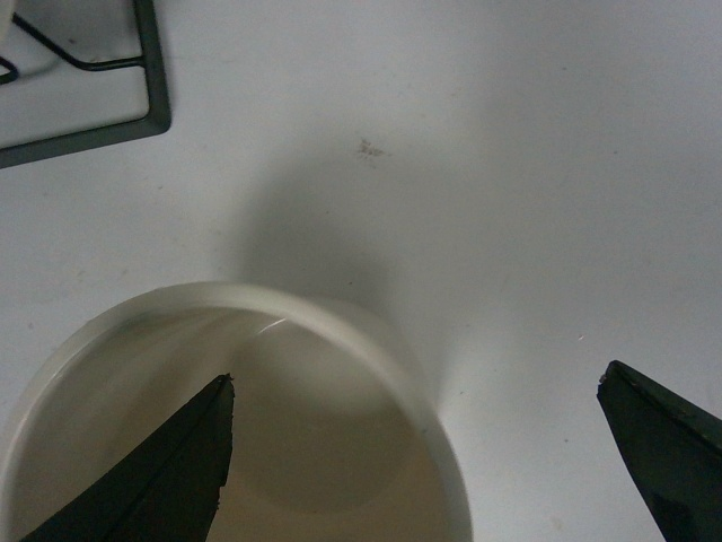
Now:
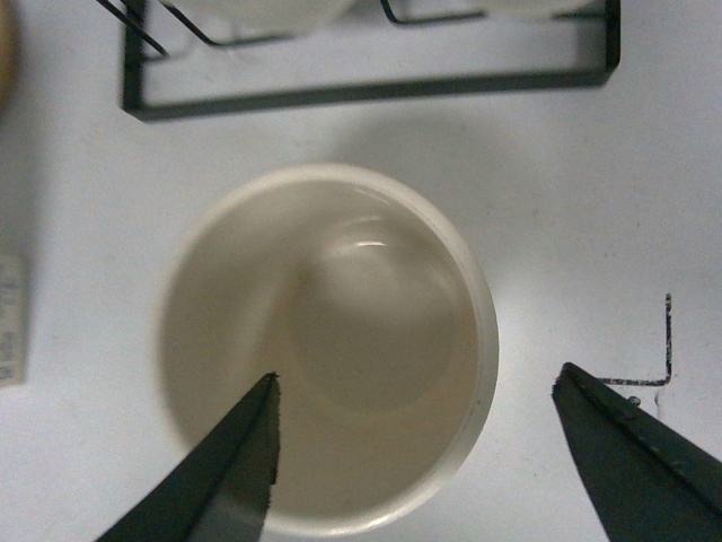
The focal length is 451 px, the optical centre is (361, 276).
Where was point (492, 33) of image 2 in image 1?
[53, 92]
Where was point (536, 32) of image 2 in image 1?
[94, 85]
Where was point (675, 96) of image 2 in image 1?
[234, 132]
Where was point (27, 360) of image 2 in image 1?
out of view
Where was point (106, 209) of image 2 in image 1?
out of view
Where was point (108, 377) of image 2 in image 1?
out of view
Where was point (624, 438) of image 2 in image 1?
on the gripper
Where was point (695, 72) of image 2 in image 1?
[247, 106]
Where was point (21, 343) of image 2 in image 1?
out of view
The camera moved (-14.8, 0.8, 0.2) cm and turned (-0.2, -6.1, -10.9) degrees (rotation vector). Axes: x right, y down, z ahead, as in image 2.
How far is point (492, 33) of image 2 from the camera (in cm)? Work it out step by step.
In image 1: (53, 92)
Lens distortion: small
Corrected for the turn = (53, 92) rotated by (0.2, 6.1, 10.9) degrees = (155, 54)
Parallax in x = 155 - 492 = -337 px
Pixels from centre = 155 - 361 = -206 px
Depth = (focal length · move right - pixels from centre · move ahead) / parallax = (451 · (-14.8) - (-206) · 0.2) / (-337) = (-6674.8 - (-41.2)) / (-337) = -6633.6 / (-337) = 19.7 cm
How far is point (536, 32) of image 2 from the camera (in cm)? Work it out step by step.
In image 1: (94, 85)
Lens distortion: small
Corrected for the turn = (94, 85) rotated by (0.2, 6.1, 10.9) degrees = (193, 52)
Parallax in x = 193 - 536 = -343 px
Pixels from centre = 193 - 361 = -168 px
Depth = (focal length · move right - pixels from centre · move ahead) / parallax = (451 · (-14.8) - (-168) · 0.2) / (-343) = (-6674.8 - (-33.6)) / (-343) = -6641.2 / (-343) = 19.4 cm
